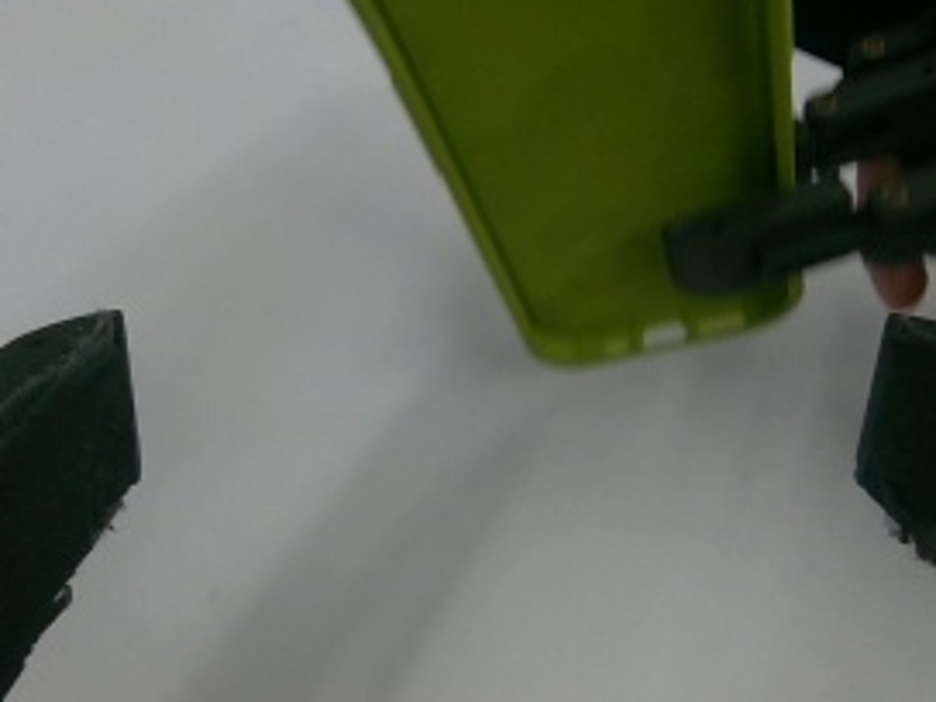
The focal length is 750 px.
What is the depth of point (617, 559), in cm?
22.2
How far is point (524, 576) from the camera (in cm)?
21.4
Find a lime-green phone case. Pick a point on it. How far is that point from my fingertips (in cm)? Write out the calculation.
Where the fingertips would meet: pixel (497, 302), depth ≈ 11.2 cm
Lime-green phone case: pixel (569, 1), depth ≈ 14.6 cm
Forward = object depth − fingertip depth = 14.6 − 11.2 = 3.4 cm
Right of the fingertips ≈ 1.7 cm
Down from the fingertips ≈ -5.8 cm
Straight-line distance = √(forward² + right² + down²) = √(3.4² + 1.7² + (-5.8)²) = 6.9 cm
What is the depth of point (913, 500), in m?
0.081
